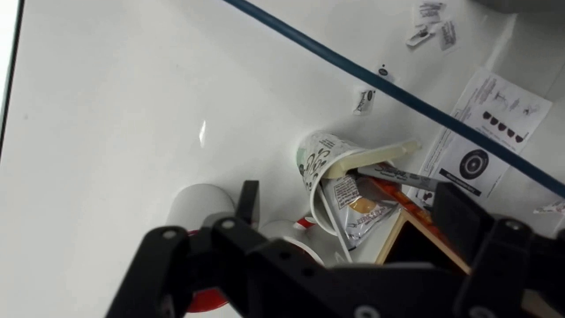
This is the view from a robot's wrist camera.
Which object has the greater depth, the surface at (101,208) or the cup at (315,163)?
The surface at (101,208).
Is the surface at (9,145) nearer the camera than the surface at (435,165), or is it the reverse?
The surface at (9,145).
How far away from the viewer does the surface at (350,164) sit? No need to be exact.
271 mm.
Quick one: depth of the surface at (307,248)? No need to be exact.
368 mm.
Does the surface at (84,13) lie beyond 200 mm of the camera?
Yes.
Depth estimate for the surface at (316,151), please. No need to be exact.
325 mm.
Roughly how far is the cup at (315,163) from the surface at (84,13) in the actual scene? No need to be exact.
251 mm.
